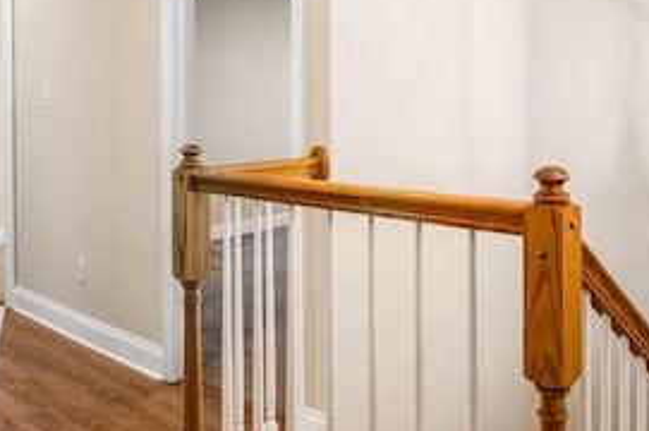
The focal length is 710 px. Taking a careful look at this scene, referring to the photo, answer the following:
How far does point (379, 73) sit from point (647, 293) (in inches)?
74.9

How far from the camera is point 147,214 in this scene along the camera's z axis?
3.26 metres

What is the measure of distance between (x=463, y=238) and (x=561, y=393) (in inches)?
68.2

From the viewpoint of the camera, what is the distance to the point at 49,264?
12.9 ft

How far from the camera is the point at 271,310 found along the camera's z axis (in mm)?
1995

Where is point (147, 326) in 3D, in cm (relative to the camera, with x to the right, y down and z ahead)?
(-76, 47, 332)

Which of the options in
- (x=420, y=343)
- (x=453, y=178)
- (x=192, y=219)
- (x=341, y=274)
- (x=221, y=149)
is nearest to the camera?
(x=420, y=343)

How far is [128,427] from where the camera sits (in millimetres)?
2807

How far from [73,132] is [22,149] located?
0.52 meters

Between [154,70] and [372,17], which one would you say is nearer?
[372,17]

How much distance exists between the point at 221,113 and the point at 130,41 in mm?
3094

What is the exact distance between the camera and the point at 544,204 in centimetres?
121

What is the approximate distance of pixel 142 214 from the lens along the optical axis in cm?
329

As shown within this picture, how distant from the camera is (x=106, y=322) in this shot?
11.7 ft

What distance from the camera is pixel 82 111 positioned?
361 cm

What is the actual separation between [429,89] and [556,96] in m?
0.99

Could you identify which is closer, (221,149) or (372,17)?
(372,17)

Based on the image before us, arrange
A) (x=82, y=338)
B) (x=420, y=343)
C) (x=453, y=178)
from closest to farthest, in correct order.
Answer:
(x=420, y=343), (x=453, y=178), (x=82, y=338)

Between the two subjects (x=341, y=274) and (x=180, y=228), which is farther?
(x=341, y=274)

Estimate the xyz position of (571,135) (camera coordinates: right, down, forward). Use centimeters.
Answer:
(125, -41, 348)

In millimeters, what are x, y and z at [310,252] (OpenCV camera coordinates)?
(-44, 127, 2692)

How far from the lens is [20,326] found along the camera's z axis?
397cm

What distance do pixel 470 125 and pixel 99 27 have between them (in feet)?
5.99
